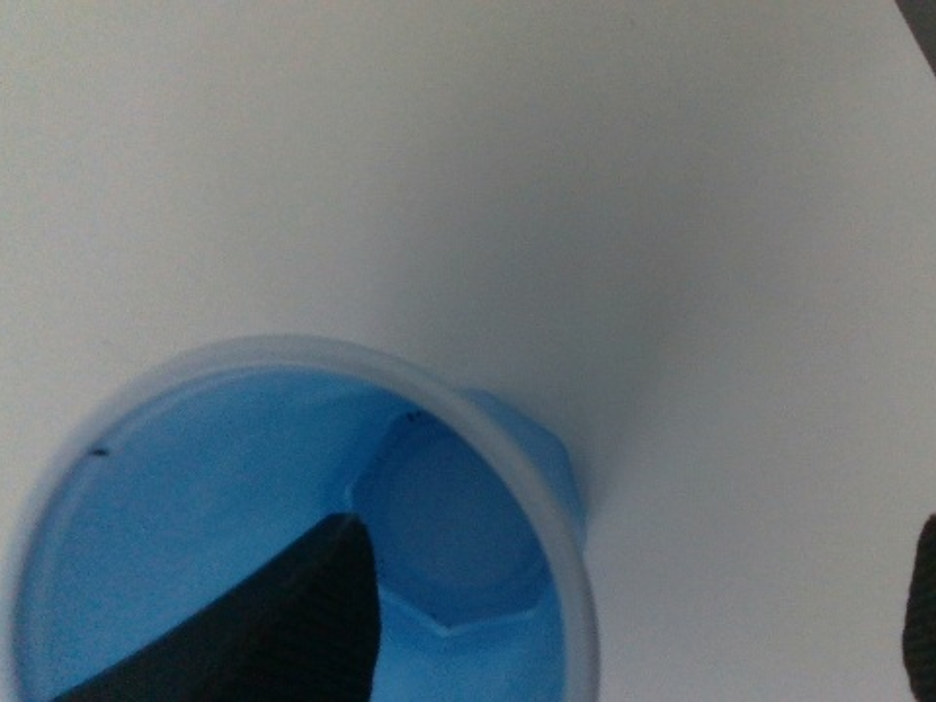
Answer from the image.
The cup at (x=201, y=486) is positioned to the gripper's left.
